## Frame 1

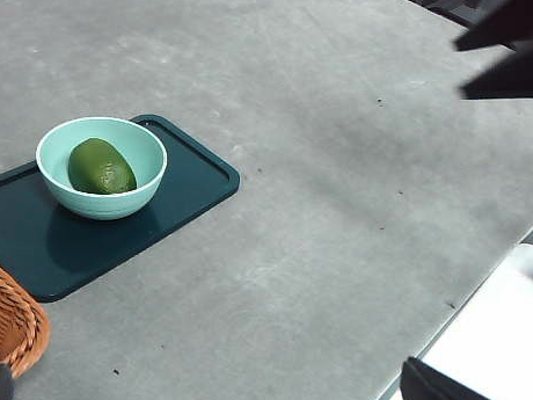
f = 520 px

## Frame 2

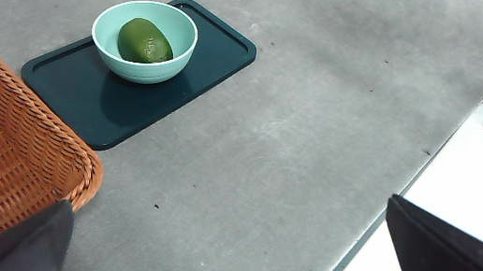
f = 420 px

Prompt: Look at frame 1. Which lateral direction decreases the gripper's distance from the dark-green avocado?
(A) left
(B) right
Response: (A) left

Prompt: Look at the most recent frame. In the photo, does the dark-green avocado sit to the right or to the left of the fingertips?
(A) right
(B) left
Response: (B) left

